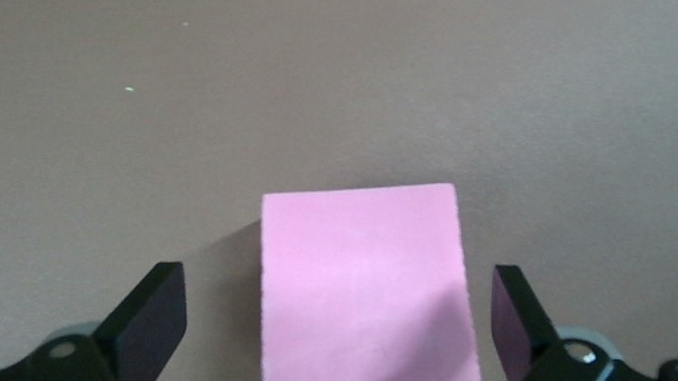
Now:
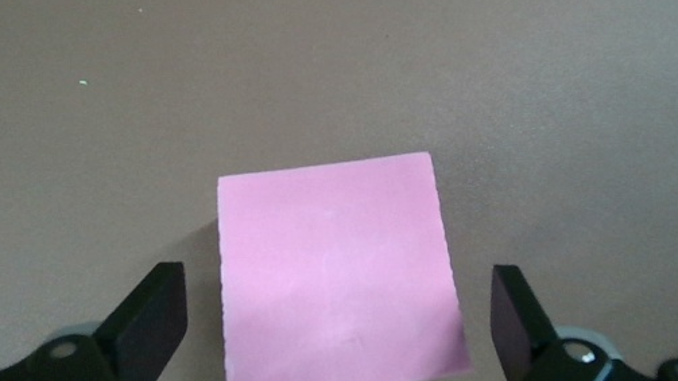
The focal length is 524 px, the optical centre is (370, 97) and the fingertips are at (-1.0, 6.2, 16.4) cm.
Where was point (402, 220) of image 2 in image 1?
[425, 244]
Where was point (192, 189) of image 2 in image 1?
[225, 196]
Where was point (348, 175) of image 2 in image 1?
[379, 200]
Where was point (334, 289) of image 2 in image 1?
[362, 304]
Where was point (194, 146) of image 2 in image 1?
[229, 155]
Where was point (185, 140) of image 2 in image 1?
[221, 150]
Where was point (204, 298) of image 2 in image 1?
[232, 299]
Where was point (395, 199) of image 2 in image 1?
[420, 225]
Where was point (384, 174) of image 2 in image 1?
[412, 201]
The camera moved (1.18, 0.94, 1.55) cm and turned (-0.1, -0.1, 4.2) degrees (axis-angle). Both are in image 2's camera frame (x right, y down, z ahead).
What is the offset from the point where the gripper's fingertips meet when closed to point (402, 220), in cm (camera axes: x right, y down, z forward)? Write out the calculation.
In image 1: (425, 244)
Lens distortion: small
Without the rotation = (425, 244) rotated by (0.1, 0.1, -4.2) degrees = (436, 239)
Parallax in x = 436 - 402 = 34 px
Pixels from centre = 436 - 370 = 66 px
Depth = (focal length · move right - pixels from centre · move ahead) / parallax = (524 · 1.18 - 66 · 1.55) / 34 = (618.32 - 102.3) / 34 = 516.02 / 34 = 15.2 cm
Right of the camera = (x - centre x) · depth / focal length = (402 - 370) · 15.2 / 524 = 0.9 cm
Down from the camera = (y - centre y) · depth / focal length = (220 - 97) · 15.2 / 524 = 3.6 cm
From the fingertips = (right, down, depth) - fingertips = (0.9, 3.6, 15.2) - (-1.0, 6.2, 16.4) = (1.9, -2.6, -1.2) cm
Between the fingers? no
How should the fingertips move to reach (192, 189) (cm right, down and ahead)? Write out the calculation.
In image 1: (225, 196)
Lens distortion: small
Without the rotation = (225, 196) rotated by (0.1, 0.1, -4.2) degrees = (234, 205)
Parallax in x = 234 - 192 = 42 px
Pixels from centre = 234 - 370 = -136 px
Depth = (focal length · move right - pixels from centre · move ahead) / parallax = (524 · 1.18 - (-136) · 1.55) / 42 = (618.32 - (-210.8)) / 42 = 829.12 / 42 = 19.7 cm
Right of the camera = (x - centre x) · depth / focal length = (192 - 370) · 19.7 / 524 = -6.7 cm
Down from the camera = (y - centre y) · depth / focal length = (189 - 97) · 19.7 / 524 = 3.5 cm
From the fingertips = (right, down, depth) - fingertips = (-6.7, 3.5, 19.7) - (-1.0, 6.2, 16.4) = (-5.7, -2.7, 3.3) cm
Between the fingers? no
